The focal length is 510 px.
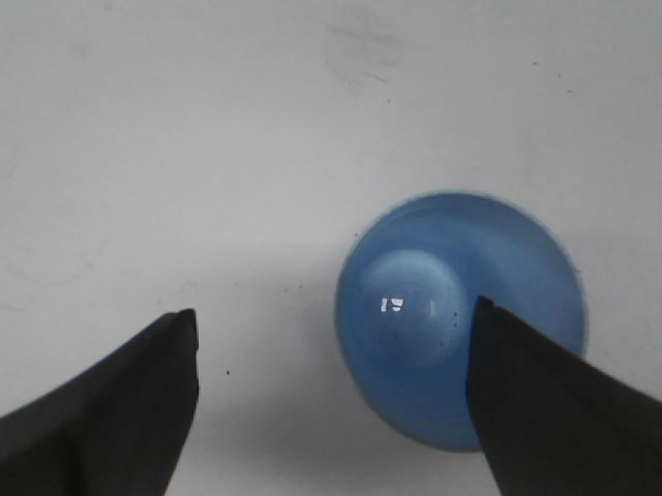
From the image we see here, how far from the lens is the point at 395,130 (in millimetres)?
243

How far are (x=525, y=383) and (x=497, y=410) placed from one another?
0.046ft

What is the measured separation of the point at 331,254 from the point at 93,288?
0.348 ft

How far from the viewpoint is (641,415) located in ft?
0.228

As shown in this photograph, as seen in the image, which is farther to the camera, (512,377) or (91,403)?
(512,377)

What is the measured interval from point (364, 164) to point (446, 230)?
0.189 feet

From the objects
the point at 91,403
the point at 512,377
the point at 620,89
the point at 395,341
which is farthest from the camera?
the point at 620,89

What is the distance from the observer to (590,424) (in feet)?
0.243

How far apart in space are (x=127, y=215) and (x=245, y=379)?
0.091 m

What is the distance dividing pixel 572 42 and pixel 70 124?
243 millimetres

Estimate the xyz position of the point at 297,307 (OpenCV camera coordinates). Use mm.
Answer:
(-16, 37, 229)

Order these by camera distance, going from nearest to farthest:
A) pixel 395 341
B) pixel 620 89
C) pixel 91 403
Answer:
pixel 91 403 < pixel 395 341 < pixel 620 89

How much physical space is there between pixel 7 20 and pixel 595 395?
27.9 cm

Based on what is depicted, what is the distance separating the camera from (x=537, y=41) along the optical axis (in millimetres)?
252

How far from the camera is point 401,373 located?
0.222m

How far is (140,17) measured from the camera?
24.3cm

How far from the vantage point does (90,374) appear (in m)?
0.082

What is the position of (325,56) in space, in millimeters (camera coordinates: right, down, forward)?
(-3, -82, 246)

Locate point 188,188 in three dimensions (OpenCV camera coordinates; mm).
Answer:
(-66, -17, 233)

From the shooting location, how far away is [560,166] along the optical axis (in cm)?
24.4

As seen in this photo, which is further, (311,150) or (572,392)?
(311,150)

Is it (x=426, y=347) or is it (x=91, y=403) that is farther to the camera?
(x=426, y=347)

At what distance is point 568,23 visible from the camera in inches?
10.00
